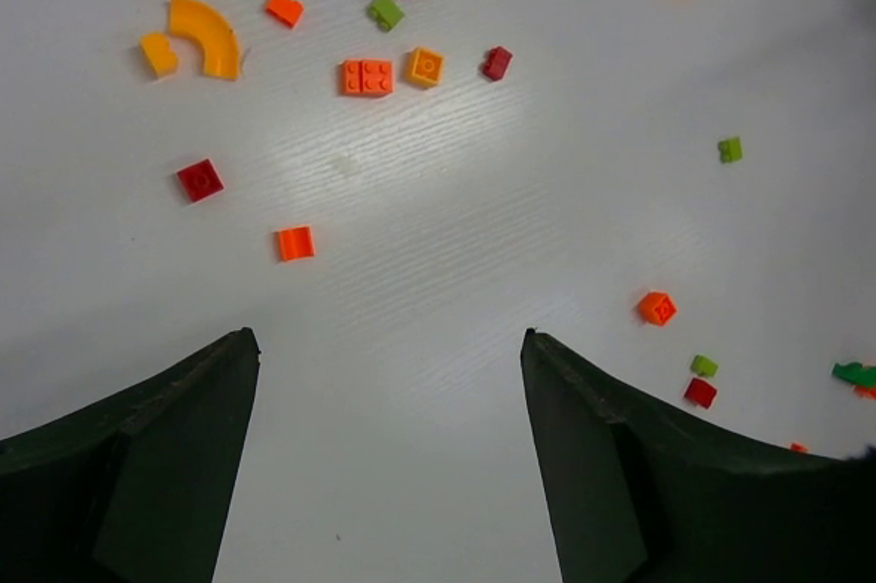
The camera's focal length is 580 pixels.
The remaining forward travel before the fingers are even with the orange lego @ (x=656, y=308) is 0.14 meters.
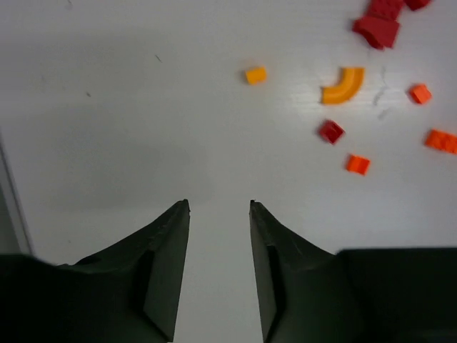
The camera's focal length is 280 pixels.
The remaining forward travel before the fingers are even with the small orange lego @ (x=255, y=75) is 0.13 meters.
